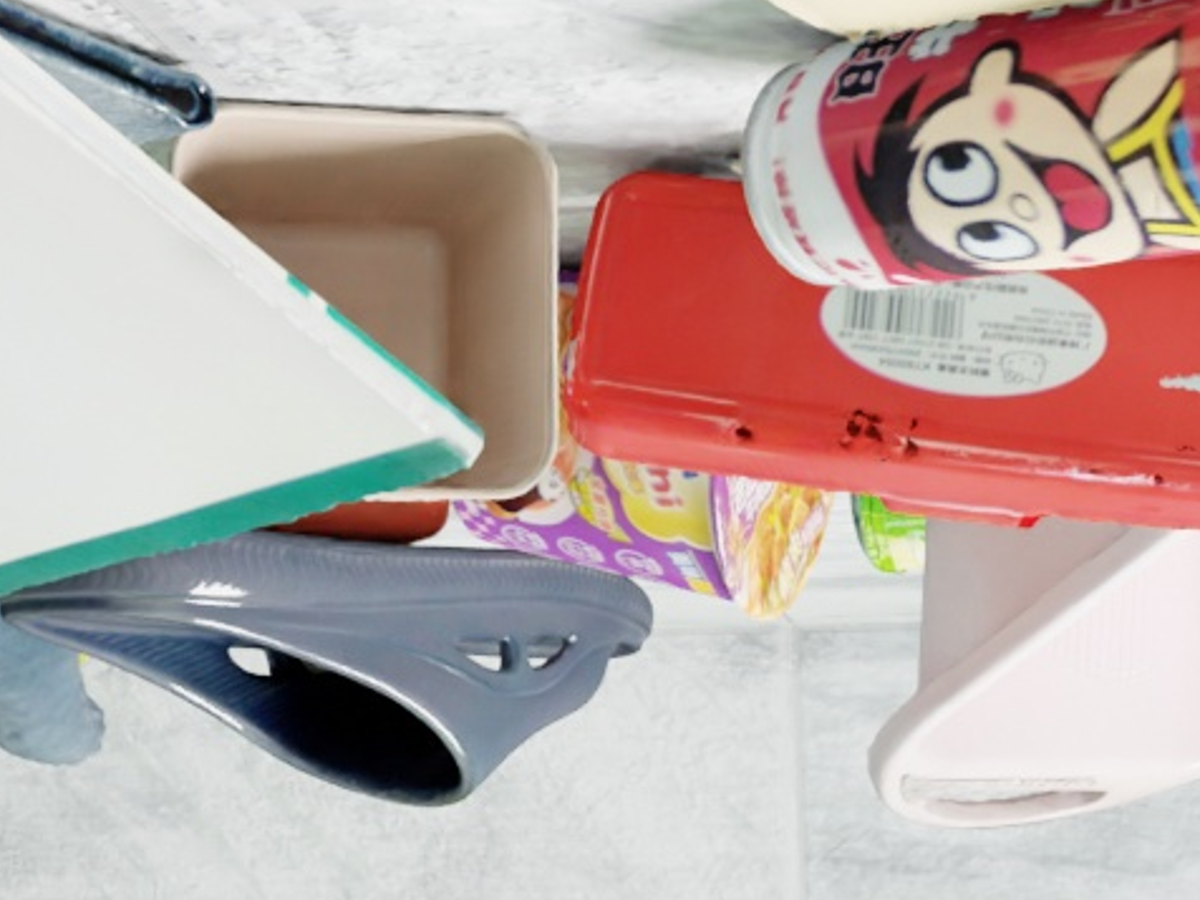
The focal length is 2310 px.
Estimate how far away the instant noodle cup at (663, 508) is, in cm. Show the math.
Opposite edges: (455, 502), (799, 595)
Real size: about 10.7 cm
Apparent size = sqrt((799 - 455)^2 + (595 - 502)^2) = 356 px
Depth = focal length * real size / apparent size = 2310 * 10.7 / 356 = 69.4 cm
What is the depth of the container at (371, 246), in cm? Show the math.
Opposite edges: (401, 110), (401, 501)
Real size: about 9.8 cm
Apparent size = 501 - 110 = 391 px
Depth = focal length * real size / apparent size = 2310 * 9.8 / 391 = 57.9 cm
